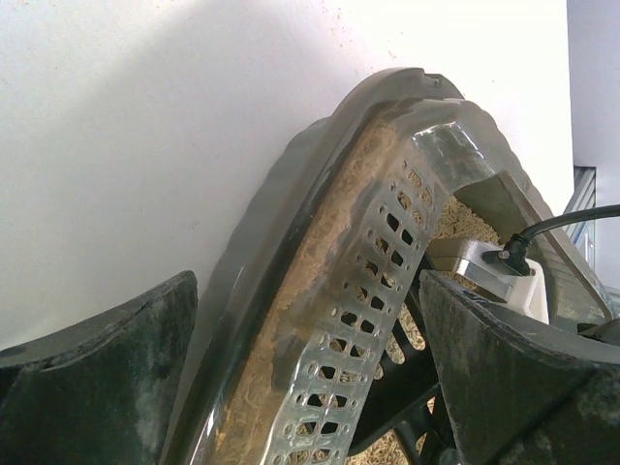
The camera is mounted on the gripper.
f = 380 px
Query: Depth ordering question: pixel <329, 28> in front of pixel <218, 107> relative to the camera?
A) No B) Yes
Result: A
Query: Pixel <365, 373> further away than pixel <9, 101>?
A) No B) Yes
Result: B
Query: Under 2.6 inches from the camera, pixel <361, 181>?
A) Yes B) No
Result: B
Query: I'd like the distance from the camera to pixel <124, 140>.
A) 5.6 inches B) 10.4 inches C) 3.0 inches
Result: A
